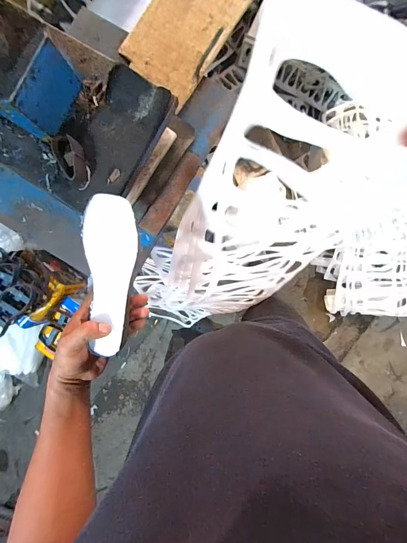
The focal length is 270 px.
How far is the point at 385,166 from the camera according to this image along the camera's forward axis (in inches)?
40.53

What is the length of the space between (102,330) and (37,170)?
31.9 cm

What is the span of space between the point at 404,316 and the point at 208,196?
3.897 ft

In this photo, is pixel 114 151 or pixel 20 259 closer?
pixel 114 151

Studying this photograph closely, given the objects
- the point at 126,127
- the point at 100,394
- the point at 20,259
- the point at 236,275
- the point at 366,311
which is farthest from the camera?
the point at 100,394

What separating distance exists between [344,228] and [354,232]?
0.053m

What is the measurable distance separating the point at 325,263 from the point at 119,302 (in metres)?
1.091

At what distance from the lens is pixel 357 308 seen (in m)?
1.205

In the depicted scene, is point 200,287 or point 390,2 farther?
point 390,2

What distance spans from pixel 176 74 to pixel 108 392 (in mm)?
1356

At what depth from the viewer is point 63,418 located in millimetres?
369

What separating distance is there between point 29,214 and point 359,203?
45.32 inches

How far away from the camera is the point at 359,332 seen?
49.11 inches

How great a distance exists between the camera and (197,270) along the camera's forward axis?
0.584 meters

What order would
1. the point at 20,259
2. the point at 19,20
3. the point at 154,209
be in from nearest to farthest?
the point at 19,20, the point at 154,209, the point at 20,259

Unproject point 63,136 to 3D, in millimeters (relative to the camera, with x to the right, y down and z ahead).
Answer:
(-219, -210, 428)

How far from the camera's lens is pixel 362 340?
1247mm

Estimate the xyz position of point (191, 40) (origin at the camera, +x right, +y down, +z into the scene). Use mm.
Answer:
(-24, -478, 566)

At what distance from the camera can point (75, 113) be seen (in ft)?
1.476

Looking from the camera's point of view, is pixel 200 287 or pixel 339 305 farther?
pixel 339 305

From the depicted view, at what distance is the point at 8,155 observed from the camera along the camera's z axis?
1.583ft

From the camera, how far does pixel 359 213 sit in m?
1.140

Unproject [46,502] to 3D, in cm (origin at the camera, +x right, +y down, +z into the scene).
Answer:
(-18.8, 27.6, 32.7)
